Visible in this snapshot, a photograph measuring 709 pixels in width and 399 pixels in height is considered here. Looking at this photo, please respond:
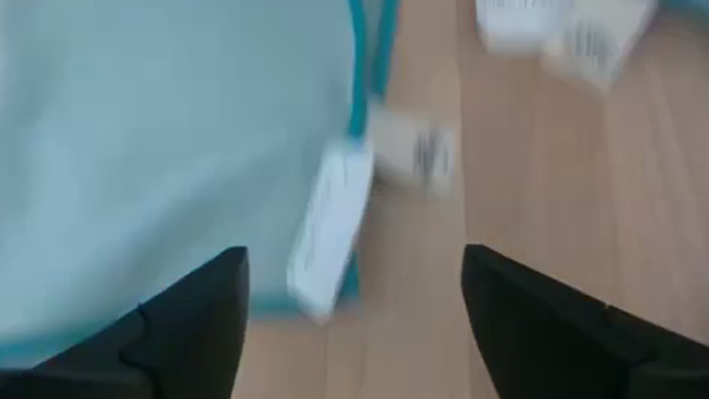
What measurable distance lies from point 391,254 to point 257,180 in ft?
0.192

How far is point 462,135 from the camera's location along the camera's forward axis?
179 millimetres

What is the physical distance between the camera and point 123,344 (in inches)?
2.42

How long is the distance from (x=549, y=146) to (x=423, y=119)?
44 millimetres

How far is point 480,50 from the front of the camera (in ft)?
0.610

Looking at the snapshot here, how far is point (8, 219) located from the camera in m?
0.195

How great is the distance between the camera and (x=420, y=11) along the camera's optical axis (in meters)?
0.193

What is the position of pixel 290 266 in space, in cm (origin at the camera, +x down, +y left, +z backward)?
(2.4, 2.4, -17.5)

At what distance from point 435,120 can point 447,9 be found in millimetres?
47

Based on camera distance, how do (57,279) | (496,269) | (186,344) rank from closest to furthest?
1. (186,344)
2. (496,269)
3. (57,279)

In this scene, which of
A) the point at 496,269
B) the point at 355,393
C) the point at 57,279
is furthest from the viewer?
the point at 57,279

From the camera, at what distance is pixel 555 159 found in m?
0.173

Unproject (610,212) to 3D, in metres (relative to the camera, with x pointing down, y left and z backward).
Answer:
(0.004, -0.084, -0.167)

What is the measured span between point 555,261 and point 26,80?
0.771 feet

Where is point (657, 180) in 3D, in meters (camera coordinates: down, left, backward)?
(-0.006, -0.100, -0.168)

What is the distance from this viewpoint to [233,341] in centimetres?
9.0

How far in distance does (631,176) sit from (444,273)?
0.070m

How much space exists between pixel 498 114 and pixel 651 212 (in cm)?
5.8

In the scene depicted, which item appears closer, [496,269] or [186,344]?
[186,344]

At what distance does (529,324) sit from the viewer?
8.2 cm

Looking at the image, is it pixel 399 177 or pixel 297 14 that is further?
pixel 297 14

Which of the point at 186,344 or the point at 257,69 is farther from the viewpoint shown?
the point at 257,69

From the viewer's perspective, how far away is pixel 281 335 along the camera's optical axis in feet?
0.562
